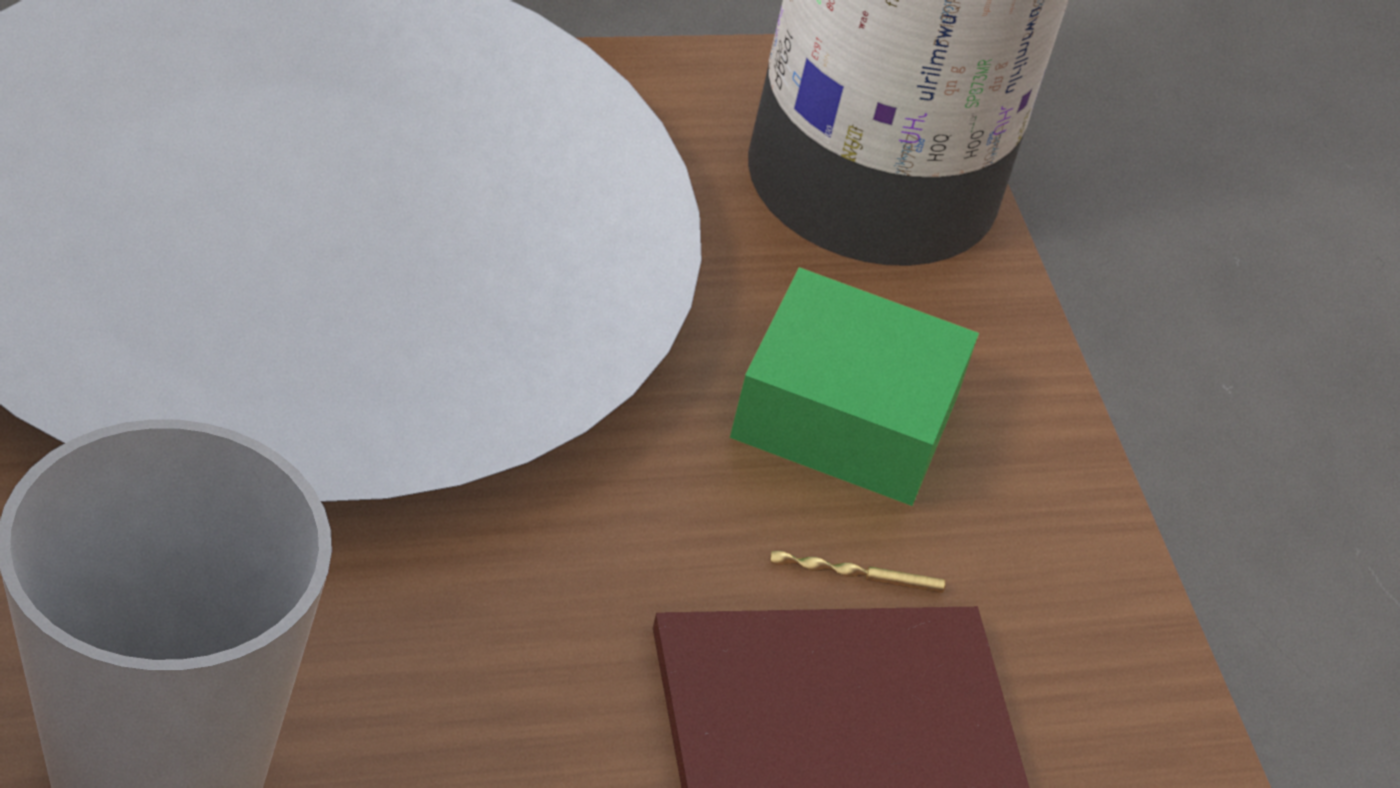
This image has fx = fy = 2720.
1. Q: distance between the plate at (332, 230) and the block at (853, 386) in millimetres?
176 millimetres.
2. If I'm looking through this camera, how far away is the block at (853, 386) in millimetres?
817 millimetres.
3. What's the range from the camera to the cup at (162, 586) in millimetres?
703 millimetres.
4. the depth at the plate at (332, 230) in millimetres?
861 millimetres.
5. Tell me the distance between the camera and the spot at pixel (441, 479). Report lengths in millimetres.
773 millimetres.
